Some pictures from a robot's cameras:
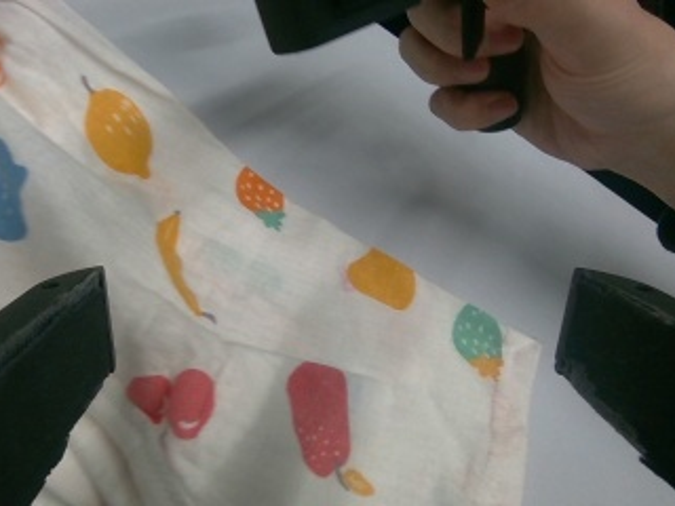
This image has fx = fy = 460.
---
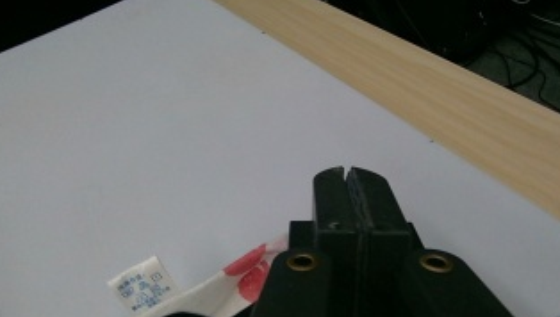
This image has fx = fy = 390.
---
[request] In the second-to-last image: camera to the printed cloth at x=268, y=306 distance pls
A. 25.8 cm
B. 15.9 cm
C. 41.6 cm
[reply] B
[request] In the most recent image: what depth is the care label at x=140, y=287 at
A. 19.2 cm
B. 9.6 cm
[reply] A
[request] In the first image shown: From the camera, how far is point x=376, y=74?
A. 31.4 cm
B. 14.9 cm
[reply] A
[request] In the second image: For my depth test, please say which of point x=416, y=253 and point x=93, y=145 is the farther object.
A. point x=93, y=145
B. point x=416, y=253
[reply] A
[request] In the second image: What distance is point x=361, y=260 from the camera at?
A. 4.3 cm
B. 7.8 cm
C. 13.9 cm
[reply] B
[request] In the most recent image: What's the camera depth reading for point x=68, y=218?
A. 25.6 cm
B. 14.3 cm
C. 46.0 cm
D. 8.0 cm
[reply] A
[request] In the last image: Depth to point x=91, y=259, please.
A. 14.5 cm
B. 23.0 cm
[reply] B
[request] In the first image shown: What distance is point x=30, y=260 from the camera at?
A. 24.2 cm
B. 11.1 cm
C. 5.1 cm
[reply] B
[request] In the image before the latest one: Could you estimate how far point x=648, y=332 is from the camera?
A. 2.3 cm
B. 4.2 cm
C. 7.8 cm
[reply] C
